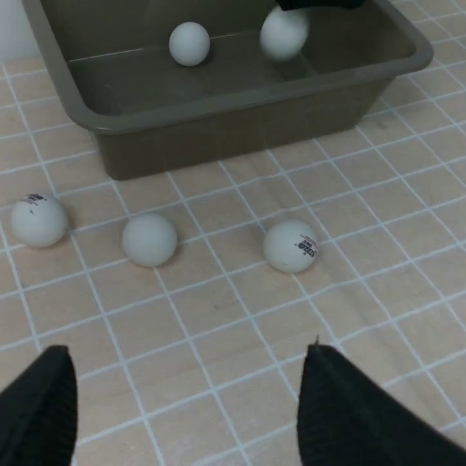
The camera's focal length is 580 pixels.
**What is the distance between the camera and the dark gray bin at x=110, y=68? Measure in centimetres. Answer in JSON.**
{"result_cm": 57.4}

